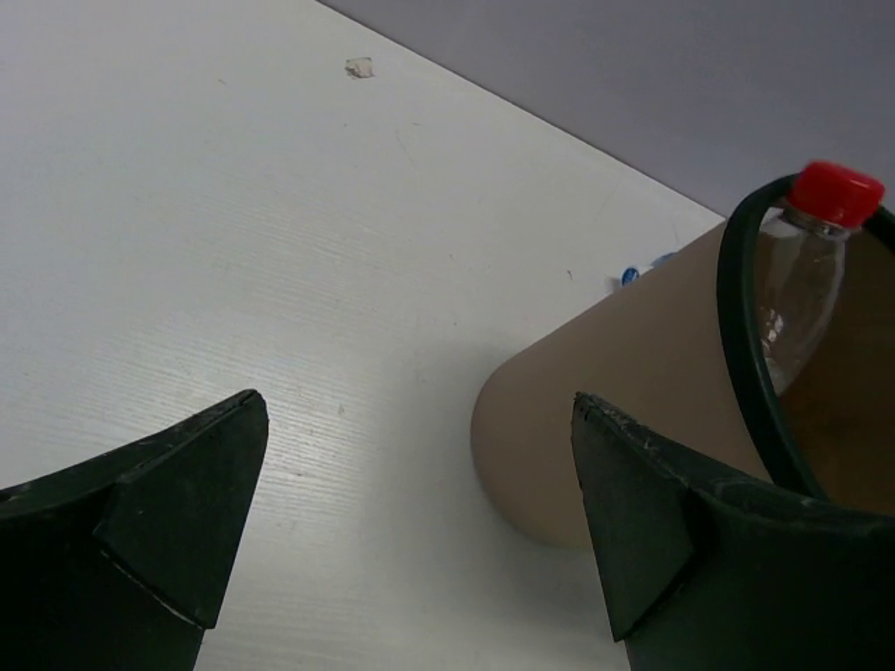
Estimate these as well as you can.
Input: For a 4.1 cm opening, is the red cap narrow enough? True or false?
Output: true
Input: the small white scrap or the red-capped bottle nearer to camera
Output: The red-capped bottle.
Input: Distance, the red-capped bottle at column 800, row 252 to the red cap at column 831, row 192?
Output: Roughly 3.8 cm.
Input: If I'm looking through this camera, how far away is the red cap?
Output: About 22.5 cm.
